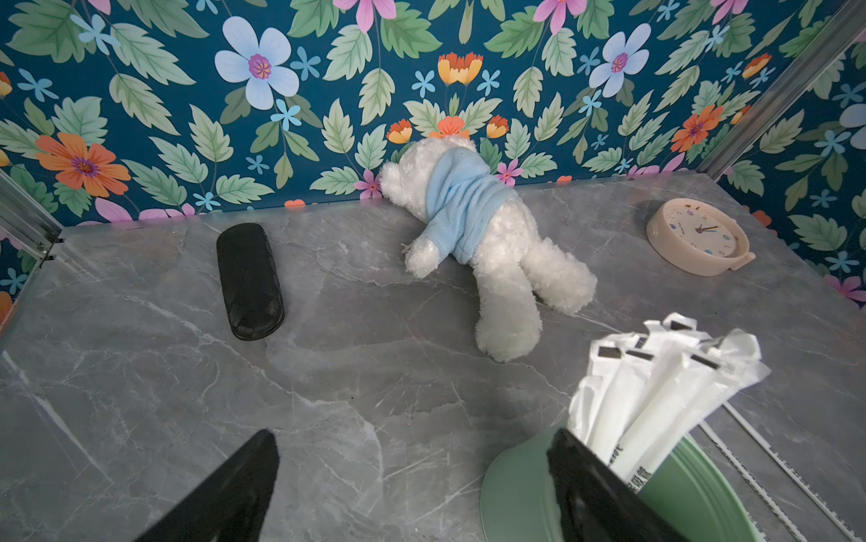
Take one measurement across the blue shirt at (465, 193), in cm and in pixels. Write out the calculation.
Real size ≈ 11.8 cm
Edge pixels: (431, 241), (487, 164)
Size in the image = √((487 − 431)² + (241 − 164)²) = 95 px
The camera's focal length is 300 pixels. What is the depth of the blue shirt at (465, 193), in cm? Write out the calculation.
Distance = focal length × real size / size in the image = 300 × 11.8 / 95 = 37.3 cm
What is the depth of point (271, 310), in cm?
34.6
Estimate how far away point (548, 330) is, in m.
0.39
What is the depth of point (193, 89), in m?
0.35
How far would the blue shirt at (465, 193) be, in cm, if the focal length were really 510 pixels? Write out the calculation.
Distance = focal length × real size / size in the image = 510 × 11.8 / 95 = 63.3 cm
